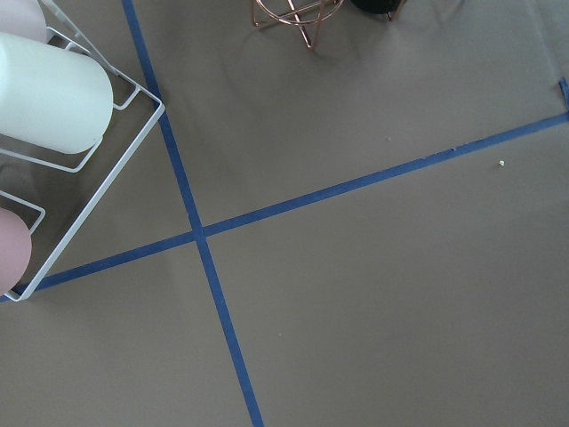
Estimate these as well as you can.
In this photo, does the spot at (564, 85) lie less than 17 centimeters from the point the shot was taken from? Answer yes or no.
No.

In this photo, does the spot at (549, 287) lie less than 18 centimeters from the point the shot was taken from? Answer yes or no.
No.

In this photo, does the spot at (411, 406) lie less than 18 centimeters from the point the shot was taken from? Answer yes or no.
No.

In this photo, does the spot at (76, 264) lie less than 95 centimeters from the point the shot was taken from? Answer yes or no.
Yes.

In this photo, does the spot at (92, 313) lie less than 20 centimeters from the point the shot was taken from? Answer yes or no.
No.

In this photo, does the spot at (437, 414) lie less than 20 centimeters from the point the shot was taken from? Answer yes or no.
No.

